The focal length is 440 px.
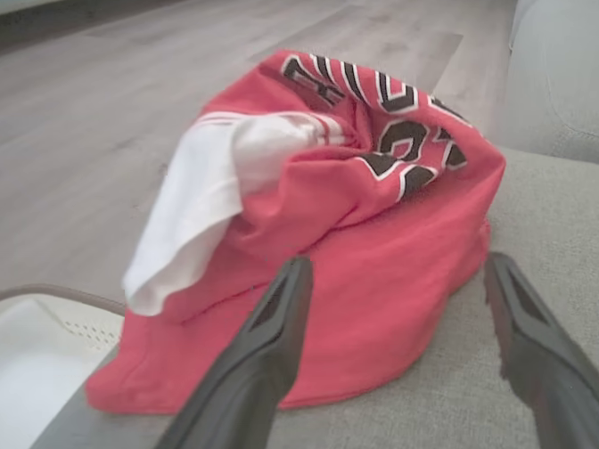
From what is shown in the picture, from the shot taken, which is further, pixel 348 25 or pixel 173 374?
pixel 348 25

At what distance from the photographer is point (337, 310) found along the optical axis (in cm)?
20.1

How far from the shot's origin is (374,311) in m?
0.20

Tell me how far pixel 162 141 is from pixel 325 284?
3.631 feet

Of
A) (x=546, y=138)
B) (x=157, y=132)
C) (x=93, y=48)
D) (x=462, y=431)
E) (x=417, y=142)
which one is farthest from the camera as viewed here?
(x=93, y=48)

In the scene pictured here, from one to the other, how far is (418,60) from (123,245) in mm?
1415

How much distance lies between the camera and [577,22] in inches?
33.44

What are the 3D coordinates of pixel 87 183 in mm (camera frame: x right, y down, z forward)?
(-459, -92, 1080)

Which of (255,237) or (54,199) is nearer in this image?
(255,237)

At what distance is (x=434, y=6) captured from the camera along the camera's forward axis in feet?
8.63

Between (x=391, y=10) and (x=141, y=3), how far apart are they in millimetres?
1347

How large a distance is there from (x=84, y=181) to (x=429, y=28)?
1.88 meters

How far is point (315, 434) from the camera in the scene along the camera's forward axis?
0.19 m

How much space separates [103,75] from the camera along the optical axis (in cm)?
161.8

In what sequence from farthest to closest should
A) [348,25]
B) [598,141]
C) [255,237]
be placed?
[348,25] → [598,141] → [255,237]

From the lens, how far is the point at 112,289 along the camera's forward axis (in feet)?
2.62

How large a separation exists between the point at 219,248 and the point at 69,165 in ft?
3.46

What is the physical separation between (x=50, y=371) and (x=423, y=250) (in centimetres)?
53.0

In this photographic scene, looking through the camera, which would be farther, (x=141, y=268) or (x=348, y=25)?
(x=348, y=25)

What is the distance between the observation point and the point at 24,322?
592 millimetres

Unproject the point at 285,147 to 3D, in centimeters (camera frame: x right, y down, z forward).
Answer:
(-0.6, -3.8, 22.1)

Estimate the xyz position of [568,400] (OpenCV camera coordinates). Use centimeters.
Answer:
(4.1, 2.7, 5.9)

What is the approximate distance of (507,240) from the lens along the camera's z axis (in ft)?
0.89
